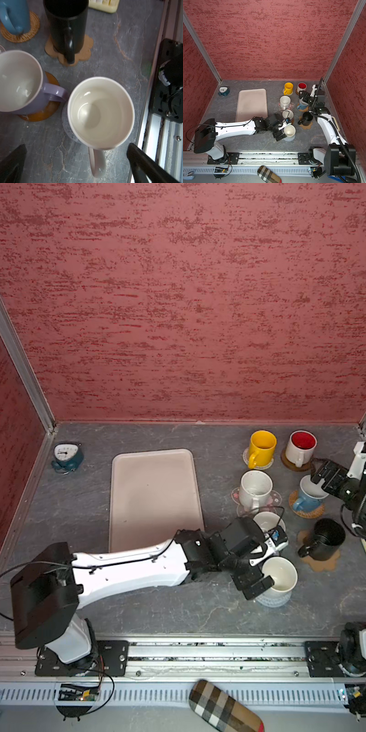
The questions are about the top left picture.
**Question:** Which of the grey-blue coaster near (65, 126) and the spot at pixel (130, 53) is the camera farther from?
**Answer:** spot at pixel (130, 53)

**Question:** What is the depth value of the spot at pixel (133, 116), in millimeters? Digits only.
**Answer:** 133

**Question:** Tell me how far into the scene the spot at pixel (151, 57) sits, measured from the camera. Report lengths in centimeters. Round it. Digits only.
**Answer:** 30

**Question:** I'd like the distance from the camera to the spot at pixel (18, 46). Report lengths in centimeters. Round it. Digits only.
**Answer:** 25

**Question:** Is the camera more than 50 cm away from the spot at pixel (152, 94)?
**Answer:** No

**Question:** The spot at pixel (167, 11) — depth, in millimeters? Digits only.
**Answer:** 352

